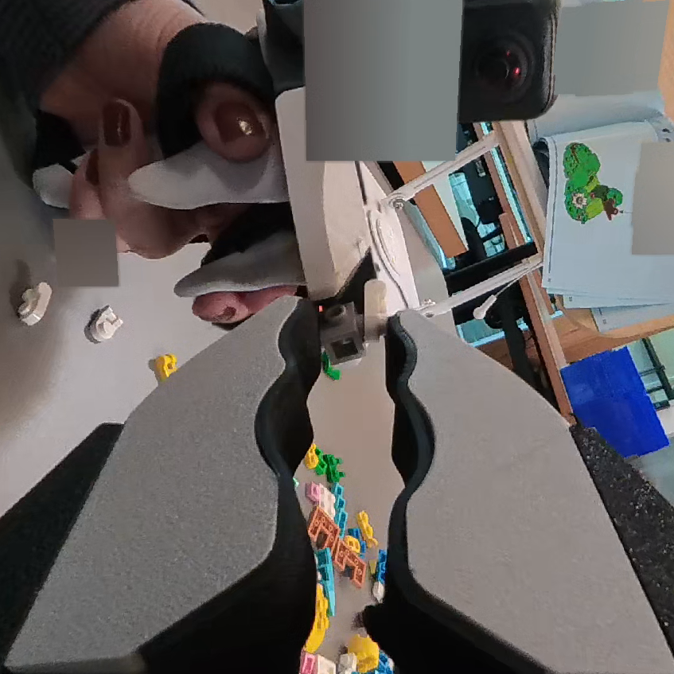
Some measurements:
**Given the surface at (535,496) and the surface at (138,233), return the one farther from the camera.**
surface at (138,233)

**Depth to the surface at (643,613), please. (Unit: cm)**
6.6

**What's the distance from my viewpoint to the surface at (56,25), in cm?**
21.6

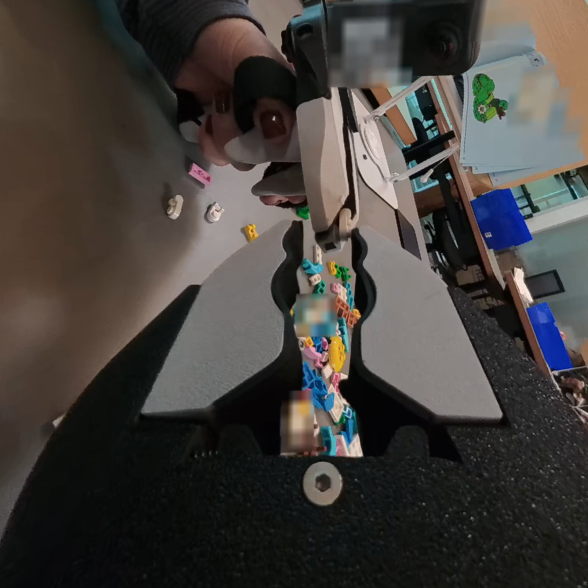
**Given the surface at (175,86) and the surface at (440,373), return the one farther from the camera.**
surface at (175,86)

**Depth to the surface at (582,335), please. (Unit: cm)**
308.1

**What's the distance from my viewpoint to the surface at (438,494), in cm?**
5.0

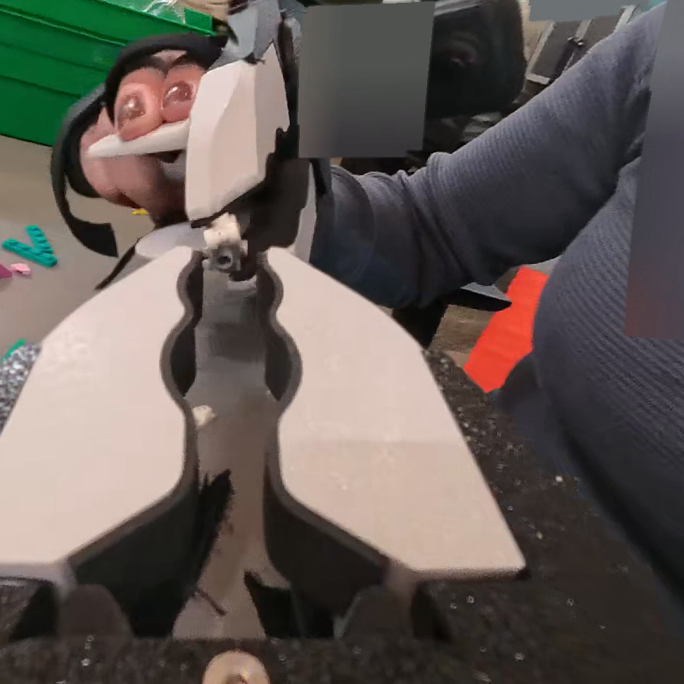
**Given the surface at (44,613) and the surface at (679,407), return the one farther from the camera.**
surface at (679,407)

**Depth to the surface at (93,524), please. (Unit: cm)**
6.5

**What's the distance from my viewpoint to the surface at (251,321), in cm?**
33.5

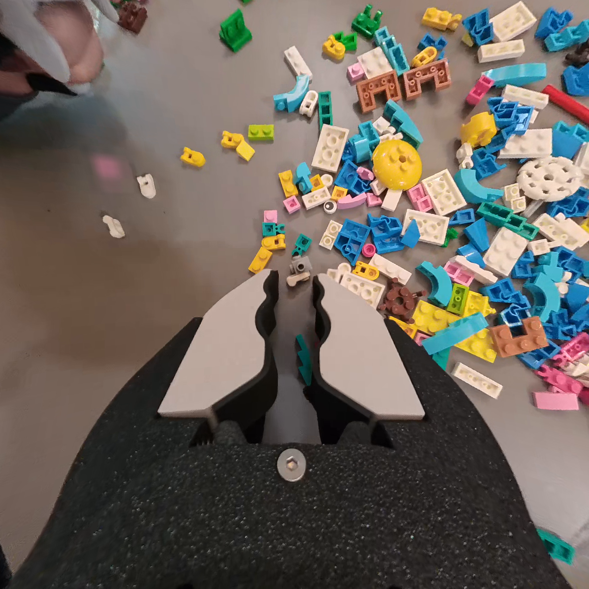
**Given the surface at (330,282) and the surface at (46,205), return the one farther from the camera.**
surface at (46,205)

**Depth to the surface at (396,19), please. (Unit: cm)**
16.0

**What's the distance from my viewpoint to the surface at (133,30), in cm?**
17.1

